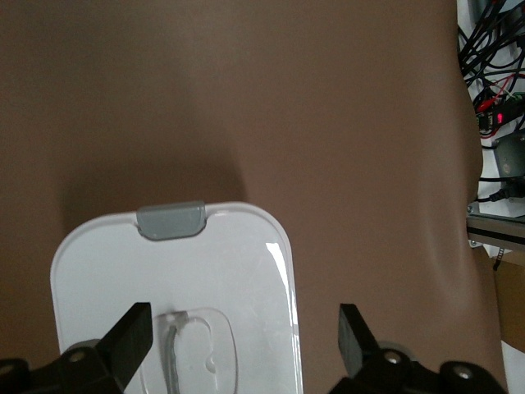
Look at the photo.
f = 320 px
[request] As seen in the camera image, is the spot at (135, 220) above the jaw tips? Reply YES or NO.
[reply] YES.
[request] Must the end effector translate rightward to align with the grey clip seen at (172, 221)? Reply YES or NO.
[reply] NO.
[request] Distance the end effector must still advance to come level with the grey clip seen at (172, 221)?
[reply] ~5.6 inches.
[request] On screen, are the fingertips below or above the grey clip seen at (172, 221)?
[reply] Below.
